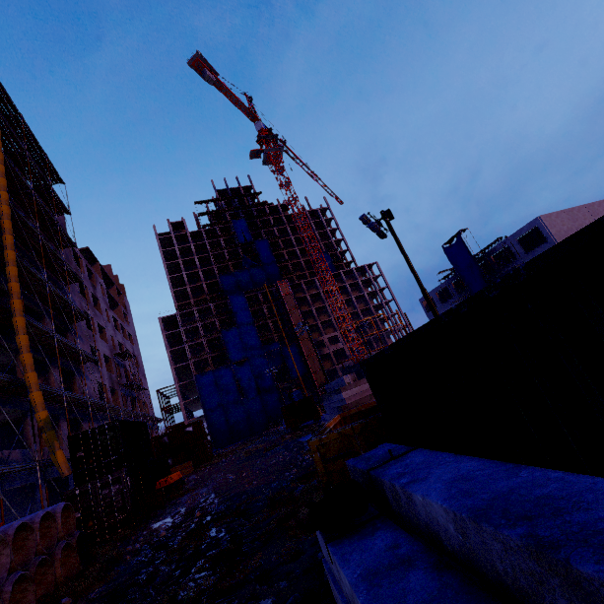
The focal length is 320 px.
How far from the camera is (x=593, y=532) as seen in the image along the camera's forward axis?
1.18m

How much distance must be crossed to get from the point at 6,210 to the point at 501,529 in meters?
24.6

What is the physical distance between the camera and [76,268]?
35.2 m

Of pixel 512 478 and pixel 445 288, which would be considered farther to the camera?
pixel 445 288

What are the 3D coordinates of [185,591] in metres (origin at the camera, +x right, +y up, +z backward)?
(-2.24, -5.60, -5.95)

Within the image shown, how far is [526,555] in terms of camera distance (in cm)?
129

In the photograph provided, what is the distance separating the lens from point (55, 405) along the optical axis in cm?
2180

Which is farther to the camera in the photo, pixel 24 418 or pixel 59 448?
pixel 24 418

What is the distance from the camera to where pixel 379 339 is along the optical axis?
78.5m

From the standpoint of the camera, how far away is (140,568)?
8.31 m

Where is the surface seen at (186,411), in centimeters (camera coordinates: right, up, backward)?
(-2572, -2467, -6975)

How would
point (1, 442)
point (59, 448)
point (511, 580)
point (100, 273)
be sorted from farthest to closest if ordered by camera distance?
1. point (100, 273)
2. point (1, 442)
3. point (59, 448)
4. point (511, 580)

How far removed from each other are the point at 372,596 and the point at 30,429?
77.6 feet

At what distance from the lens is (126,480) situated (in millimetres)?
14389

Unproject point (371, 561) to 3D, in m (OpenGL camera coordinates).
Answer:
(0.51, -1.89, -2.26)

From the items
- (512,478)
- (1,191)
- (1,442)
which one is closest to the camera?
(512,478)

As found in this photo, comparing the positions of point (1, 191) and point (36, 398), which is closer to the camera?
point (36, 398)

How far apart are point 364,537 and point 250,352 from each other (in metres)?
71.0

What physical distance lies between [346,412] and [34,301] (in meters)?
25.6

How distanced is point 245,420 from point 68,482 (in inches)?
1869

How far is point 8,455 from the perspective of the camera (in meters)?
15.4

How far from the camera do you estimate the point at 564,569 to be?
1.12 m

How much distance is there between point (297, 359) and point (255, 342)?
10432 millimetres
